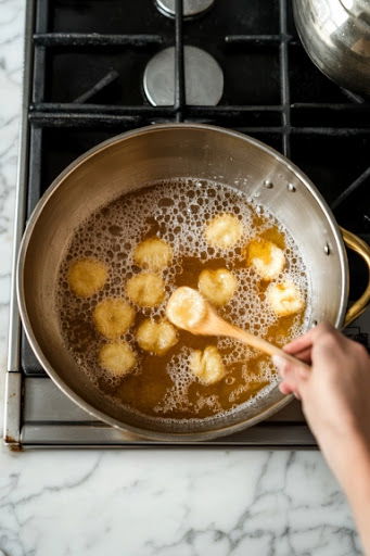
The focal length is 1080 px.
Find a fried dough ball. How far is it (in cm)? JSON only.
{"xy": [265, 258], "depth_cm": 115.2}
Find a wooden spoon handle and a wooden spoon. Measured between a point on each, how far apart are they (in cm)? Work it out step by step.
Wooden spoon handle: at (262, 344), depth ≈ 102.7 cm
Wooden spoon: at (213, 323), depth ≈ 108.1 cm
Offset across the image ≈ 4.9 cm
Depth offset = 108.1 - 102.7 = 5.4 cm
Straight-line distance = √(offset across the image² + depth offset²) = √(4.9² + 5.4²) = 7.3 cm
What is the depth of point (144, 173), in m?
1.160
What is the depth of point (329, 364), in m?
0.900
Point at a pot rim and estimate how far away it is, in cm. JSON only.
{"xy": [55, 374], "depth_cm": 102.6}
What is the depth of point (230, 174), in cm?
116.3
